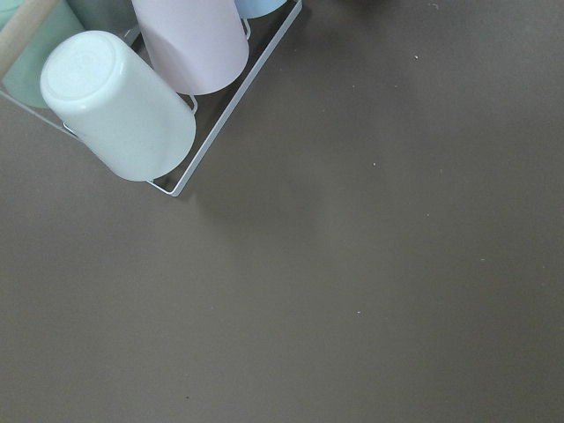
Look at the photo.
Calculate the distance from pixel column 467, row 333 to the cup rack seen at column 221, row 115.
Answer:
approx. 29.2cm
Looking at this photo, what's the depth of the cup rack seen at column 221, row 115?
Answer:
approx. 38.3cm
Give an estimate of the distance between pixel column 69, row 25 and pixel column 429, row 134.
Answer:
approx. 30.6cm
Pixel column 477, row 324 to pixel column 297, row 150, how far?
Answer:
approx. 22.1cm
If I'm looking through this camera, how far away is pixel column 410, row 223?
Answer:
approx. 36.8cm
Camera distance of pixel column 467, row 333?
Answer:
approx. 35.3cm
